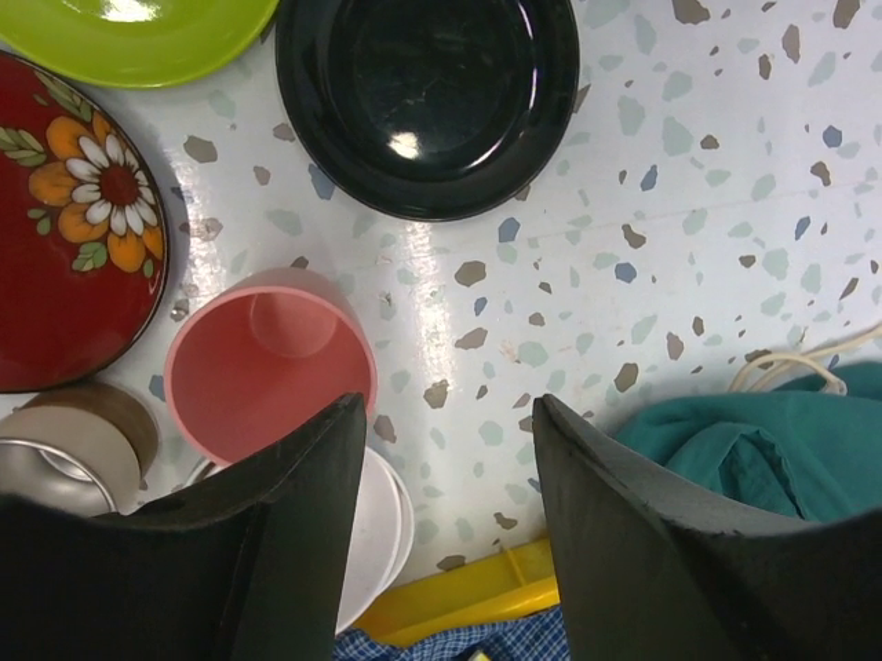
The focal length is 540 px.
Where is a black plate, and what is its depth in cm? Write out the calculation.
Pixel: (430, 103)
Edges: (287, 110), (571, 110)
Apparent size = 571 − 287 = 284 px
Physical size ≈ 14.4 cm
Distance from the camera = focal length × physical size / apparent size = 540 × 14.4 / 284 = 27.4 cm
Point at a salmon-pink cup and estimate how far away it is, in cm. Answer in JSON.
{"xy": [277, 347], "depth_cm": 30.4}
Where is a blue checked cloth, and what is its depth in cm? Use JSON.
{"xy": [538, 636], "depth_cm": 33.0}
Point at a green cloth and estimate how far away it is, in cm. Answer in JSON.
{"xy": [791, 450], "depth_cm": 32.5}
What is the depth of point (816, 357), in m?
0.38
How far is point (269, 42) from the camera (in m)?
0.26
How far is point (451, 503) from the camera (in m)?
0.36
